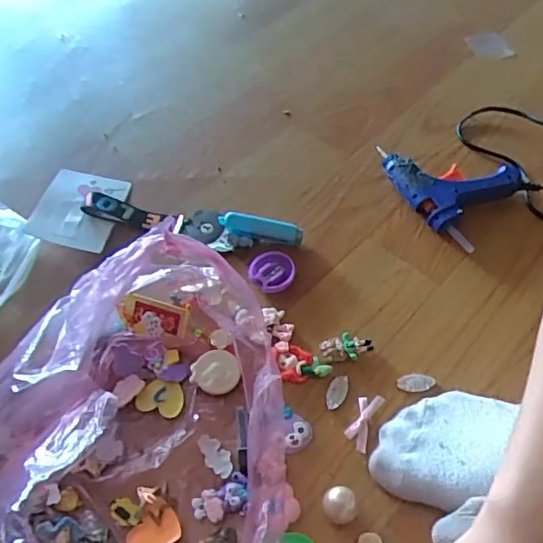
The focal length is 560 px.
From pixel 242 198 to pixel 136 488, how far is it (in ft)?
0.964

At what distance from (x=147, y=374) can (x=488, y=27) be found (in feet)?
2.142

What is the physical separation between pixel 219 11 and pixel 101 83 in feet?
0.676

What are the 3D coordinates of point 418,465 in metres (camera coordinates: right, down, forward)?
(0.101, 0.134, 0.383)

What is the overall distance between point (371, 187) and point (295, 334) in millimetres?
201

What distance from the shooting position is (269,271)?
1.618 ft

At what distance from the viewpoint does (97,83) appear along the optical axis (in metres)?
0.706

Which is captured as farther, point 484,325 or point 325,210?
point 325,210

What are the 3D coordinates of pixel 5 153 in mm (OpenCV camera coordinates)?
(-294, -131, 614)

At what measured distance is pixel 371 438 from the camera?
0.416 m

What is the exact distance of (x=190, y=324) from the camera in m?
0.461

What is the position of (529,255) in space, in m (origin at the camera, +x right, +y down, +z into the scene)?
(0.241, -0.015, 0.520)

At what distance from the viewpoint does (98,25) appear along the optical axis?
767 mm

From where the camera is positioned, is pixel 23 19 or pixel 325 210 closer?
pixel 325 210

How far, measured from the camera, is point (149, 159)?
0.601 meters

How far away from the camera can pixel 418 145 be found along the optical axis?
0.611 m

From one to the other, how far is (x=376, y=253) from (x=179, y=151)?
0.802ft

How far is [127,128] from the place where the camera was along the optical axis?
0.644 metres

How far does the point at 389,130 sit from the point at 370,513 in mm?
411

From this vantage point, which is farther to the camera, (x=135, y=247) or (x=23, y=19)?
(x=23, y=19)

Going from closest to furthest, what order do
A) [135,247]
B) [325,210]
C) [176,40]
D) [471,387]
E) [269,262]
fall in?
1. [135,247]
2. [471,387]
3. [269,262]
4. [325,210]
5. [176,40]

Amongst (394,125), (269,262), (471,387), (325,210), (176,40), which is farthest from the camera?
(176,40)

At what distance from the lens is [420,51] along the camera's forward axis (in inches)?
28.04
